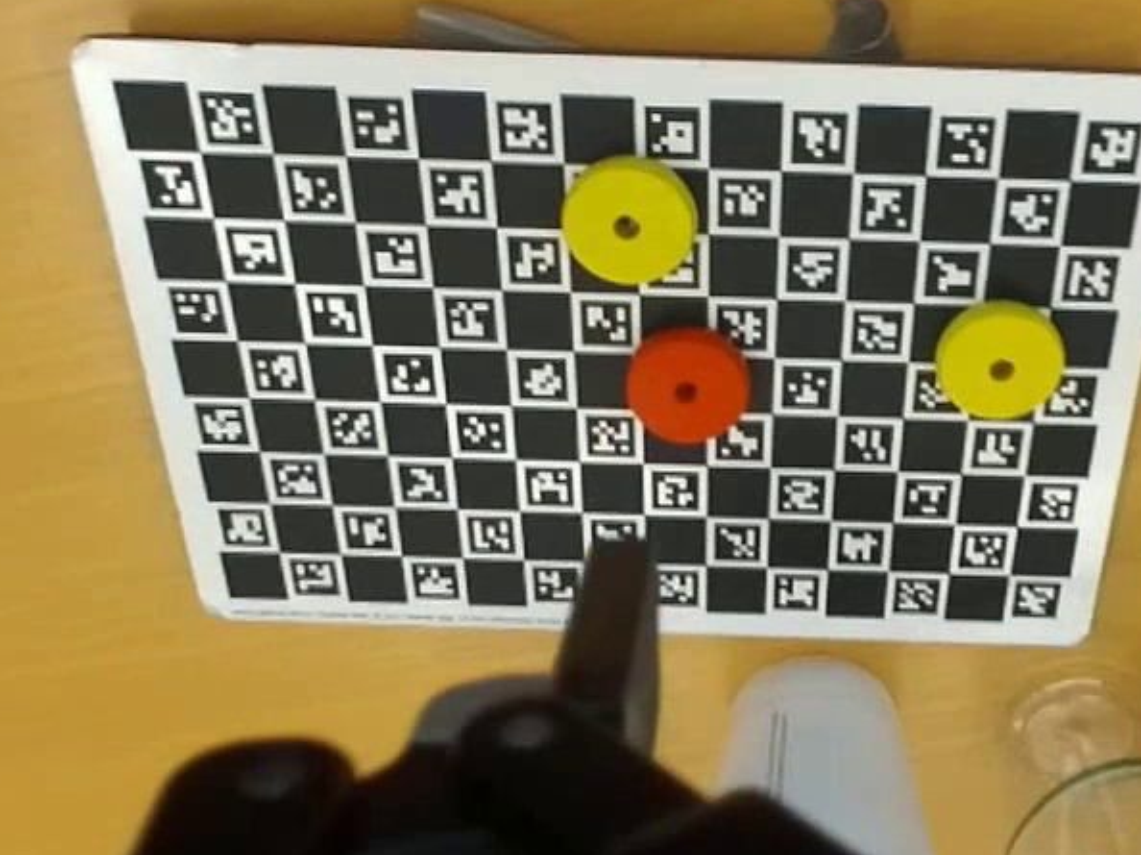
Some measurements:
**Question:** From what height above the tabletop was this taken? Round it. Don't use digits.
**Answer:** fifteen inches

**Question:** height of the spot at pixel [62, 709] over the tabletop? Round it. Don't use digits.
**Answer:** zero inches

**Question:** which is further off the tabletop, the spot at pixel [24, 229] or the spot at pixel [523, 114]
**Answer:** the spot at pixel [523, 114]

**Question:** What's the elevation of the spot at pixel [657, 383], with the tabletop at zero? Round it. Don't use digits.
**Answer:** one inch

